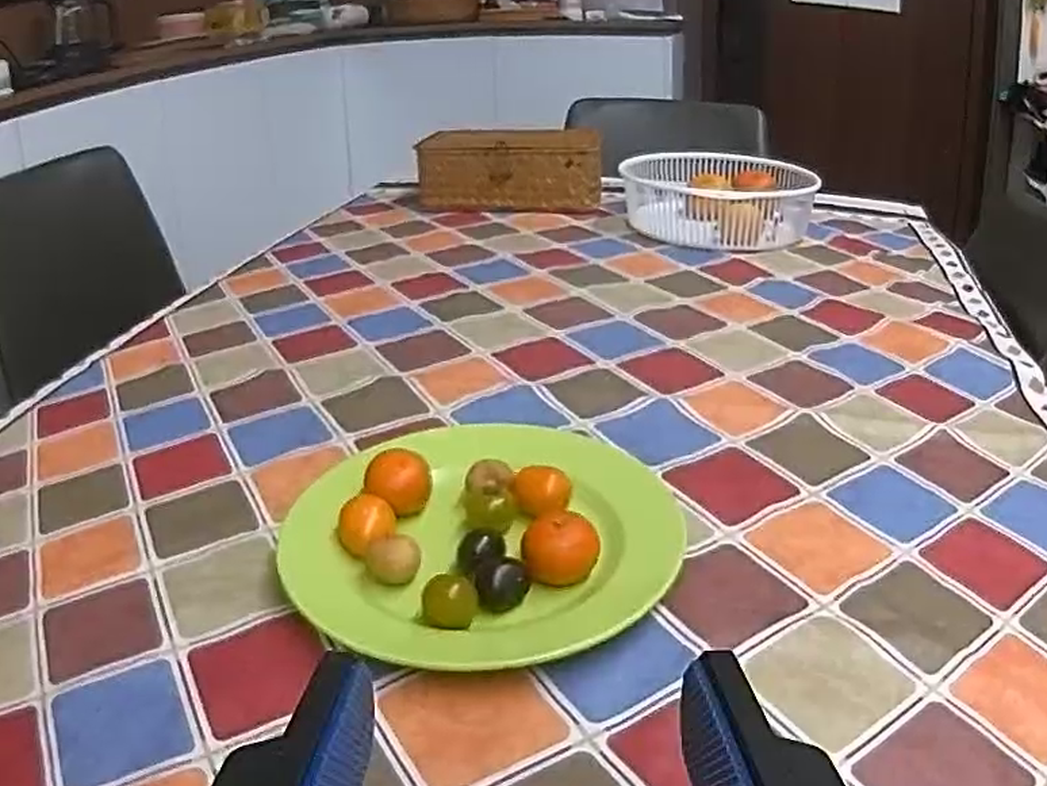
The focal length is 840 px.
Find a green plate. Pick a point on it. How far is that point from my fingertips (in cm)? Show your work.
Where the fingertips would meet: pixel (533, 675), depth ≈ 12.9 cm
Green plate: pixel (637, 518), depth ≈ 45.9 cm
Ahead = object depth − fingertip depth = 45.9 − 12.9 = 33.0 cm
Right of the fingertips ≈ 6.0 cm
Down from the fingertips ≈ 0.4 cm
Straight-line distance = √(ahead² + right² + down²) = √(33.0² + 6.0² + 0.4²) = 33.5 cm
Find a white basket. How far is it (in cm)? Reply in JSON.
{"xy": [675, 200], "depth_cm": 94.7}
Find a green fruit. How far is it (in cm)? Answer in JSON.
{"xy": [449, 598], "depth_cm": 38.7}
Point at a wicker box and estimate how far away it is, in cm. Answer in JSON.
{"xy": [464, 171], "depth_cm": 111.2}
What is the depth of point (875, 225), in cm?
106.6
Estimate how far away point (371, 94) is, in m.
2.114
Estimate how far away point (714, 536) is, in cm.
46.8
